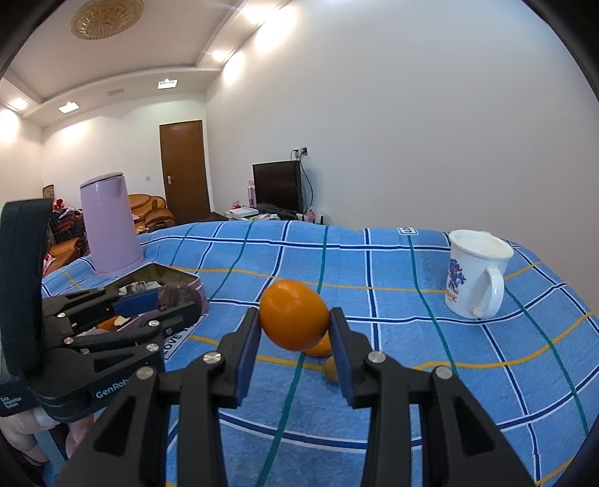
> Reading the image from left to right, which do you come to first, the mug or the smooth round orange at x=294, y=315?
The smooth round orange.
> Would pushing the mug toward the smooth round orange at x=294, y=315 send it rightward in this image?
No.
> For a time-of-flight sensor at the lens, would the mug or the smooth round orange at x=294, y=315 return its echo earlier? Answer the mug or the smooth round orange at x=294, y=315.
The smooth round orange.
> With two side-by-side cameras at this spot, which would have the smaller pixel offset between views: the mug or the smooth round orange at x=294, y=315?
The mug.
